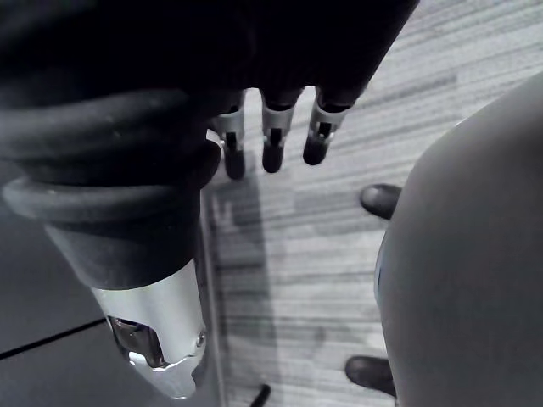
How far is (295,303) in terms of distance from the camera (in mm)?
627

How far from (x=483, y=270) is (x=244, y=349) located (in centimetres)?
68.4

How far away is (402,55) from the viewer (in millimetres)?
527

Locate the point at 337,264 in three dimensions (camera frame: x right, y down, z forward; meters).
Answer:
(0.166, 0.118, 0.582)

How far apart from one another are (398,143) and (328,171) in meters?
0.150

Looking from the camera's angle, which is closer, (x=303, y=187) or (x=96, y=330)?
(x=96, y=330)

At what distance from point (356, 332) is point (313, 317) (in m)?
0.098

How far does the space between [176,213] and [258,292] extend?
651 millimetres

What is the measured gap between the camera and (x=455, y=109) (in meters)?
0.485

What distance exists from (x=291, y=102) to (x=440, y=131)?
53.6 centimetres

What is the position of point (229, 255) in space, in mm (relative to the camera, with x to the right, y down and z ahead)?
(-96, 122, 720)

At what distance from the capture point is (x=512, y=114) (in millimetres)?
131

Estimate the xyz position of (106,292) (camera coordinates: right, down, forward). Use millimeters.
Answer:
(-39, 20, 64)

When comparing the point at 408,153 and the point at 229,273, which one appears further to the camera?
the point at 229,273

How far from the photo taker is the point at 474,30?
1.550ft

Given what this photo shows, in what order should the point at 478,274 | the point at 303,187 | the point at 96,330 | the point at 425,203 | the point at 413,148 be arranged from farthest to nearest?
the point at 303,187 > the point at 413,148 > the point at 96,330 > the point at 425,203 > the point at 478,274

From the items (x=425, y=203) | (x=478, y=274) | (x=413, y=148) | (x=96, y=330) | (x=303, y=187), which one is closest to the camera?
(x=478, y=274)

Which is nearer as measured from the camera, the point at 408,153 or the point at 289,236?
the point at 408,153

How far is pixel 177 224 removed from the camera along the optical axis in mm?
63

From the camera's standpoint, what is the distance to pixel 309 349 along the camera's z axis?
1.997 ft

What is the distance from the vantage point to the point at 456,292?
0.429ft

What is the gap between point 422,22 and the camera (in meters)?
0.511

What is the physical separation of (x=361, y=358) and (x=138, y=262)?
0.622 metres
